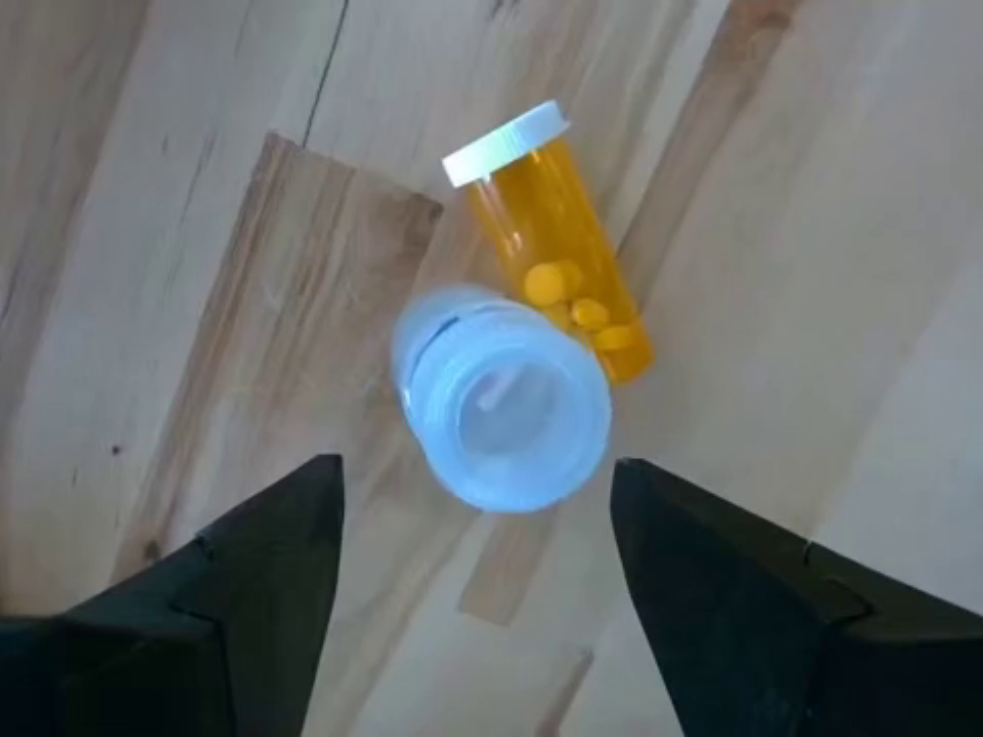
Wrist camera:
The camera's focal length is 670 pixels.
Question: With respect to the picture, does the orange bottle at (560, 244) head down or up to reach the upright blue-grey bottle at (502, 400)?
1. down
2. up
Answer: 1. down

Question: Tell me: which way should the gripper move sideways to avoid the orange bottle at (560, 244), left or right?
1. right
2. left
Answer: 2. left

